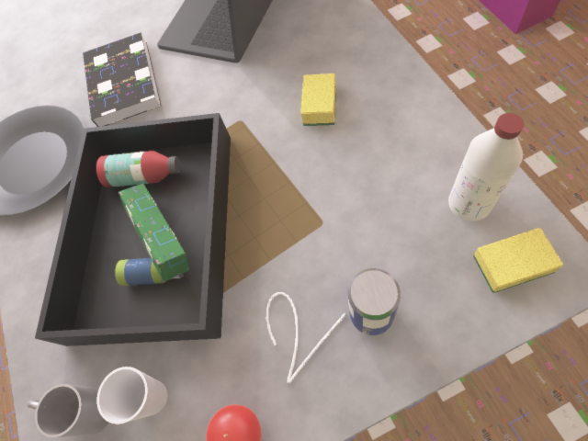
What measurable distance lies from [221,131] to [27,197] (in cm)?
40.8

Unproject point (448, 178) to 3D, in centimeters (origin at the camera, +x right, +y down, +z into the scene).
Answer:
(26.3, -7.1, 72.1)

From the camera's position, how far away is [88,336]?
2.042 ft

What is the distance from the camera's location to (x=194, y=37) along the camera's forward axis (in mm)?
939

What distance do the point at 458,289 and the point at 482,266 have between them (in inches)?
1.93

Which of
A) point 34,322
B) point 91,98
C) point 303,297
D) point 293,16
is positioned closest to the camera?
point 303,297

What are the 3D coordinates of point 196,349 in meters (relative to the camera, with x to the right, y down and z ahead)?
(-0.152, 0.200, 0.660)

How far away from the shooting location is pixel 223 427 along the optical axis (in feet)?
1.790

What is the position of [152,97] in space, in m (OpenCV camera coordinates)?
(-0.286, -0.247, 0.858)

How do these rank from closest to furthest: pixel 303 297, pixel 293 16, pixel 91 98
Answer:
pixel 303 297 → pixel 91 98 → pixel 293 16

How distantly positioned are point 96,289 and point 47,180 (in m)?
0.273

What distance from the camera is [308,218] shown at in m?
0.727

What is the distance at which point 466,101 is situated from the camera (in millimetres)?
1620

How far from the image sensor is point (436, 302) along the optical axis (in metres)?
0.638

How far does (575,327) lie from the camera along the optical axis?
123.8 centimetres

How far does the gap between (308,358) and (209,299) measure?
0.169 m

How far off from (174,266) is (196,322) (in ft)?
0.324

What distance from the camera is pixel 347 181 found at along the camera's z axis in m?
0.747

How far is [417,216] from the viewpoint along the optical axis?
27.59 inches

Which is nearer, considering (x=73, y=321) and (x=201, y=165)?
(x=73, y=321)

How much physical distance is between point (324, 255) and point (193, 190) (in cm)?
27.4
